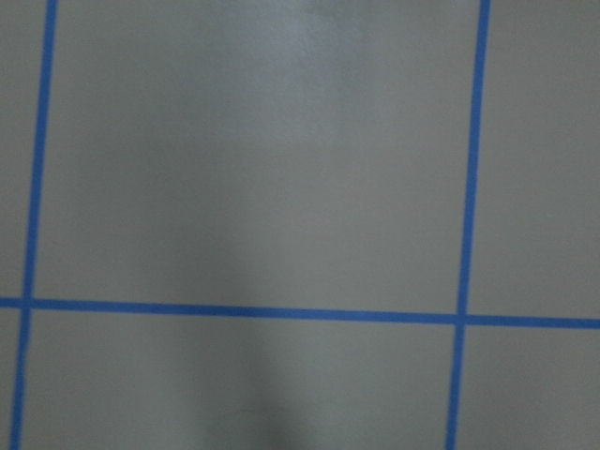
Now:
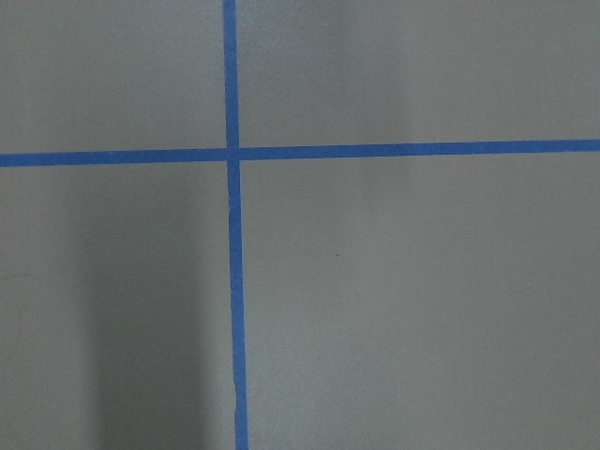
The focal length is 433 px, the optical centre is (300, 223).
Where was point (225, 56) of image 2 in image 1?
[462, 237]
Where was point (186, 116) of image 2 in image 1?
[425, 286]
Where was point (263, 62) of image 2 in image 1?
[493, 244]
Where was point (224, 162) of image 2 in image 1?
[454, 326]
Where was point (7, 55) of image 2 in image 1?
[281, 225]
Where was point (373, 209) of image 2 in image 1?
[574, 373]
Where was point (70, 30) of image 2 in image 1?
[336, 207]
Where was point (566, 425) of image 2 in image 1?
out of view
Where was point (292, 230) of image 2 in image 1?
[505, 386]
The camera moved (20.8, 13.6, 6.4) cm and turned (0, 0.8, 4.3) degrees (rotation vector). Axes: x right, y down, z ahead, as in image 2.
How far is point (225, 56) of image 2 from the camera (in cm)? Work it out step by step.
Match in image 1: (462, 237)
Lens distortion: small
Without the rotation = (462, 237) rotated by (0, -0.8, -4.3) degrees = (456, 225)
Shift in x = 456 - 225 = 231 px
Pixels from centre = 456 - 300 = 156 px
Depth = (focal length * move right - pixels from centre * move ahead) / shift = (433 * 20.8 - 156 * 6.4) / 231 = (9006.4 - 998.4) / 231 = 8008 / 231 = 34.7 cm
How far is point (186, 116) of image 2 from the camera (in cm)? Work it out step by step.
Match in image 1: (425, 286)
Lens distortion: small
Without the rotation = (425, 286) rotated by (0, -0.8, -4.3) degrees = (423, 276)
Shift in x = 423 - 186 = 237 px
Pixels from centre = 423 - 300 = 123 px
Depth = (focal length * move right - pixels from centre * move ahead) / shift = (433 * 20.8 - 123 * 6.4) / 237 = (9006.4 - 787.2) / 237 = 8219.2 / 237 = 34.7 cm
